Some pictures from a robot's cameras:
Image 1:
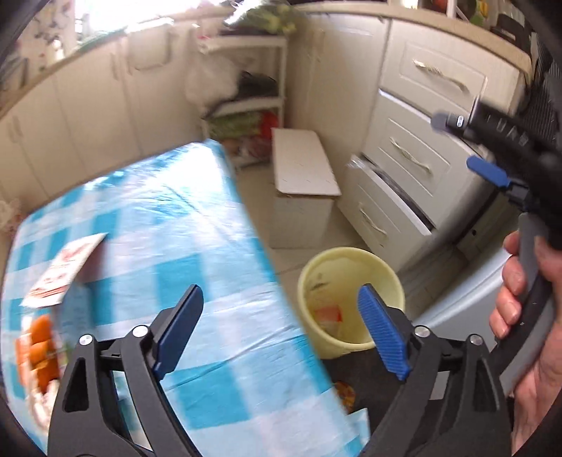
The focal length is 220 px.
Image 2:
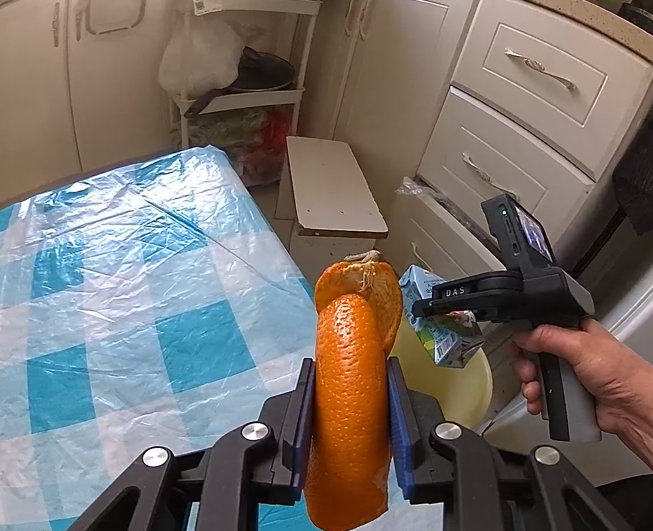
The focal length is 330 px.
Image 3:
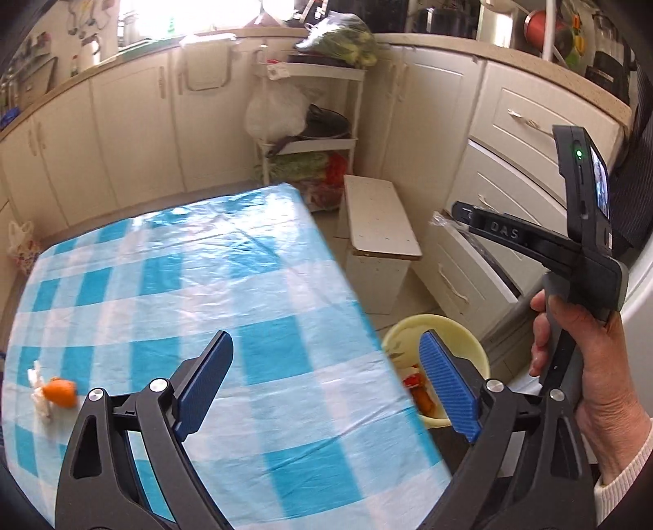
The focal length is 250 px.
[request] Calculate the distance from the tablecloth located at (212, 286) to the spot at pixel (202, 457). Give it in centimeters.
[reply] 16.4 cm.
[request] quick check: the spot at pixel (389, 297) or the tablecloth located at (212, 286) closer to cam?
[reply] The tablecloth located at (212, 286).
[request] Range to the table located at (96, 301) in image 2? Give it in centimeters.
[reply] 20.2 cm.
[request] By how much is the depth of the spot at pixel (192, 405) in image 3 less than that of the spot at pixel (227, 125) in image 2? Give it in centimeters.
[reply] 76.4 cm.
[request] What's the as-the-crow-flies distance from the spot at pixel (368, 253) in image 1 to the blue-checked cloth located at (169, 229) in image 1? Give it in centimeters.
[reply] 38.0 cm.
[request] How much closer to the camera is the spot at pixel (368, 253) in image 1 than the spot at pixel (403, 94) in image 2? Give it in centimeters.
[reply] 21.5 cm.
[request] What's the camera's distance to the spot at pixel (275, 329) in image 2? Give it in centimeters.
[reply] 21.5 cm.
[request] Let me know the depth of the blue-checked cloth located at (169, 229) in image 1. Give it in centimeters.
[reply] 23.1 cm.
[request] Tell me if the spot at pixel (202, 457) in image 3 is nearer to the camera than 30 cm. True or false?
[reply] True.
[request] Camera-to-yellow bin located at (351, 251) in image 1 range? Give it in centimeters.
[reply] 44.4 cm.
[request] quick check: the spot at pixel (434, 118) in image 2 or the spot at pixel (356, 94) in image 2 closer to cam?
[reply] The spot at pixel (434, 118) in image 2.
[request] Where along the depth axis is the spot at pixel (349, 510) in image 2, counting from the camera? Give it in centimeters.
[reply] 8.0 cm.
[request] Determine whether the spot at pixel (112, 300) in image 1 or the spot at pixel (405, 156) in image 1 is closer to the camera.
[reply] The spot at pixel (112, 300) in image 1.
